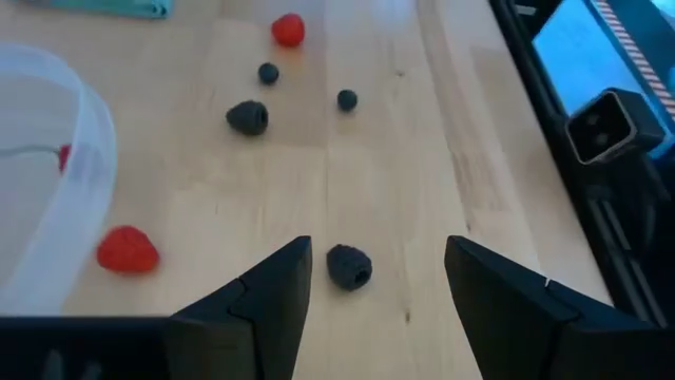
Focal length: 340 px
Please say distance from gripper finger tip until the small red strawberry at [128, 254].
~5 inches
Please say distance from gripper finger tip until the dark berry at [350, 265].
~3 inches
